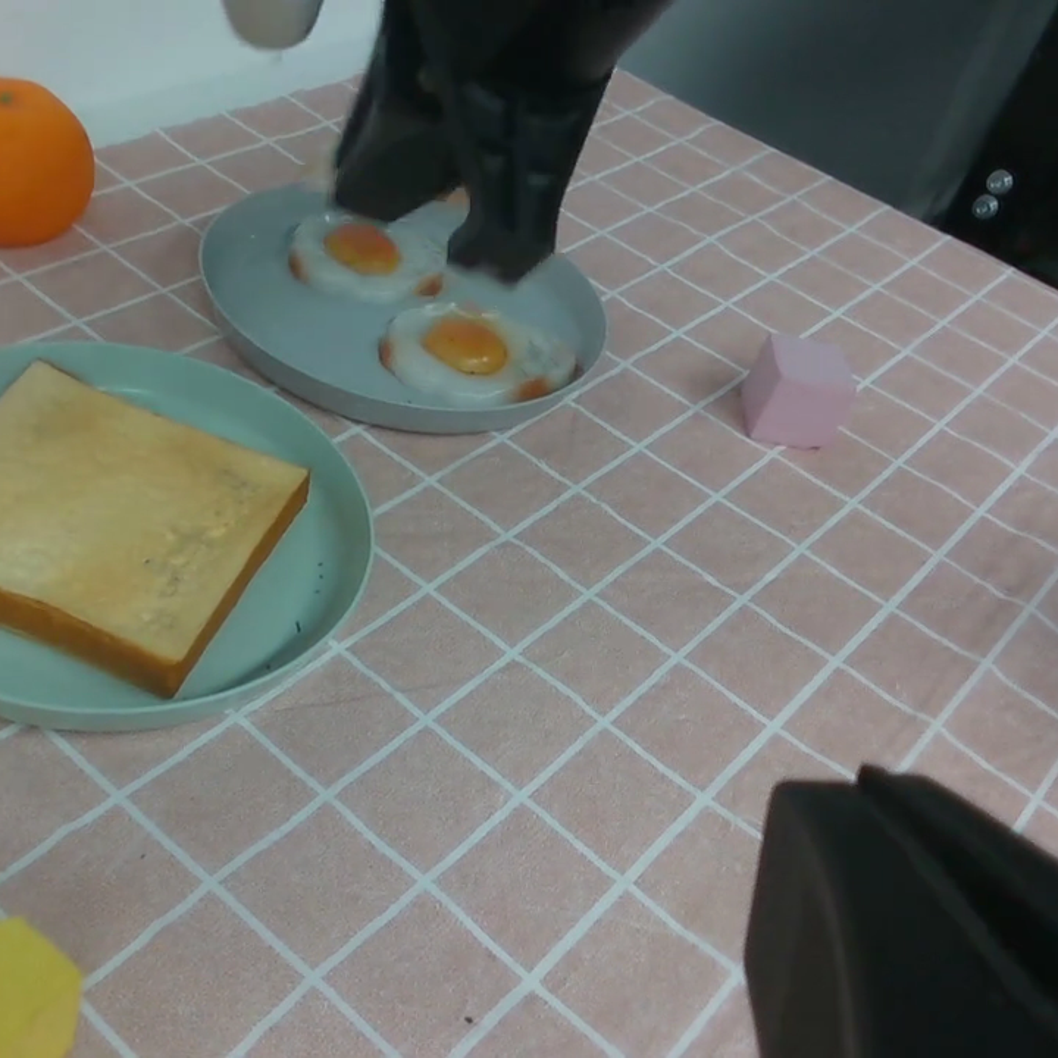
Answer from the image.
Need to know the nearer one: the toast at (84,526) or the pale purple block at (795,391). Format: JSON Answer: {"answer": "toast"}
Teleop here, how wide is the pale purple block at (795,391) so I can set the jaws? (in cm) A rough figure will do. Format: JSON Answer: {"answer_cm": 5}
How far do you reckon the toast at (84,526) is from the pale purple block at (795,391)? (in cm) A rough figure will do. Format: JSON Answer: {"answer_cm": 32}
